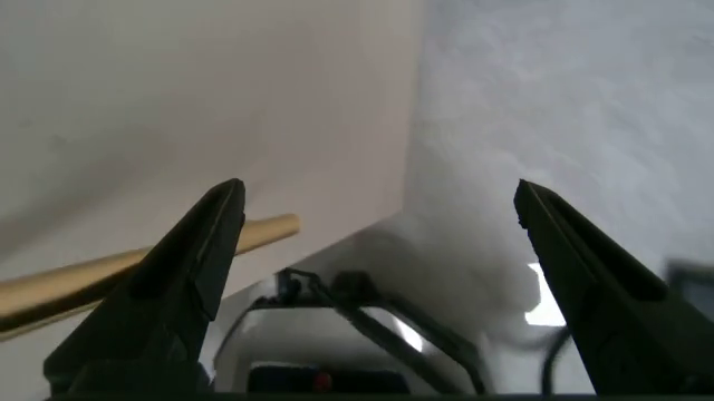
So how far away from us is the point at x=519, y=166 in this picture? Roughly 25.0 inches
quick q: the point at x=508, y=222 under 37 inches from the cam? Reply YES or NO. YES
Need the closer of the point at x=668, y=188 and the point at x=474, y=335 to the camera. The point at x=668, y=188
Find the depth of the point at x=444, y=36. Roughly 25.2 inches
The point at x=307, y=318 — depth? Roughly 21.6 inches
